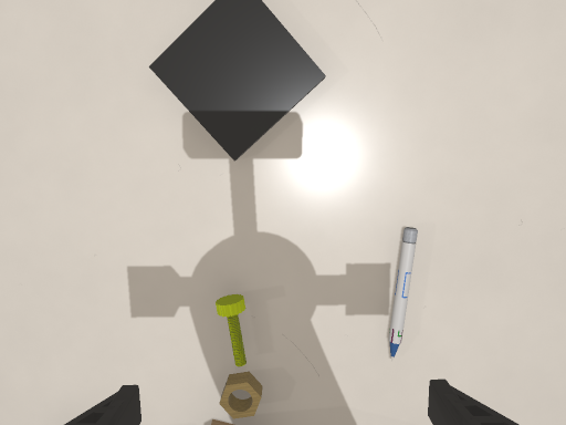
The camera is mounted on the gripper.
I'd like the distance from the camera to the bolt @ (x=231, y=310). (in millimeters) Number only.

255

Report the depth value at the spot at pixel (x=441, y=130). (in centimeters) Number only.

25.3

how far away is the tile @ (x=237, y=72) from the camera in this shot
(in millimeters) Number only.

241

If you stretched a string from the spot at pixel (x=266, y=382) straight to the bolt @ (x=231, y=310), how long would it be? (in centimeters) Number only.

6.9

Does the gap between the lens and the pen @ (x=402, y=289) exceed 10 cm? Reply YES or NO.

YES

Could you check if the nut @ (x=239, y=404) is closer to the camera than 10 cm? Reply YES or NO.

NO

